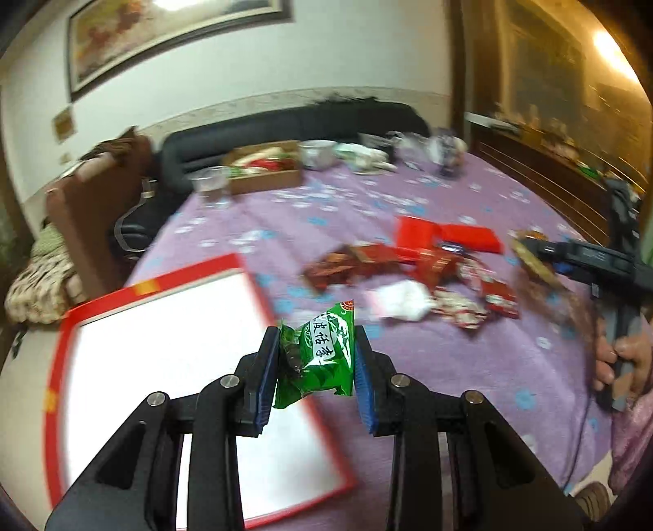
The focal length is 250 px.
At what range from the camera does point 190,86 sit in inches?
50.15

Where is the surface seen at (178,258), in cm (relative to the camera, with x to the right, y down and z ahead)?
(-20.2, -1.5, 33.7)

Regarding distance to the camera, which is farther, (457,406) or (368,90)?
(368,90)

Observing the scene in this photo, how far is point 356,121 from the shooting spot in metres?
1.404

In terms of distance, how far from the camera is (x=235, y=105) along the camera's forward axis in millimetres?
1426

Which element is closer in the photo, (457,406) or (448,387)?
(457,406)

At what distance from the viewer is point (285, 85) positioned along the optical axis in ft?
4.591

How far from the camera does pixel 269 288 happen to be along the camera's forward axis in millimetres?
285

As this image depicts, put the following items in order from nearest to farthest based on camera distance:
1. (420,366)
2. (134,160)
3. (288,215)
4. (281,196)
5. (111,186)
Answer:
(420,366)
(288,215)
(281,196)
(111,186)
(134,160)

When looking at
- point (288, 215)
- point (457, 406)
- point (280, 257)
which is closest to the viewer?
point (457, 406)

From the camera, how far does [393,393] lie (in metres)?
0.071

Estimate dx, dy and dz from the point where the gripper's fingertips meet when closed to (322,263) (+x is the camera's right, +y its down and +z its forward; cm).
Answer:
(1.0, -4.0, 15.3)

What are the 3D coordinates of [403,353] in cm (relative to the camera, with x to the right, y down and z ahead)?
(8.0, 7.6, 20.6)

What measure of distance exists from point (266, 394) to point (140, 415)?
0.144 ft

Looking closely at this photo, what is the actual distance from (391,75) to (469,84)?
1.938 ft

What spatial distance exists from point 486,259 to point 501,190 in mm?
327

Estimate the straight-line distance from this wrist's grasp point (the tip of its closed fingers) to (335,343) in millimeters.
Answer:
28

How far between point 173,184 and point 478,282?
5.457ft

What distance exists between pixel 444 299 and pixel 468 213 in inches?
10.30

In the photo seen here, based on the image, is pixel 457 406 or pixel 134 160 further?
pixel 134 160

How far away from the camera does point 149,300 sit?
10.19 inches

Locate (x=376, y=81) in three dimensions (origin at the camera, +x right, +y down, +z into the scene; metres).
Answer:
(0.449, -1.358, 1.421)

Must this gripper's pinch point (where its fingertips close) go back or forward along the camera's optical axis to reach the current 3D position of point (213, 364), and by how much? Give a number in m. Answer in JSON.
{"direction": "forward", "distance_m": 0.070}

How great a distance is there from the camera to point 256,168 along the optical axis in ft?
1.924

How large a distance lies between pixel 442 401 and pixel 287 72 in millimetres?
1895

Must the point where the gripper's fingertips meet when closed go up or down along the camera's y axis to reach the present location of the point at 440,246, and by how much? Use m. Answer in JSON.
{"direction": "up", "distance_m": 0.062}

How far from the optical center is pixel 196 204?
47.7 cm
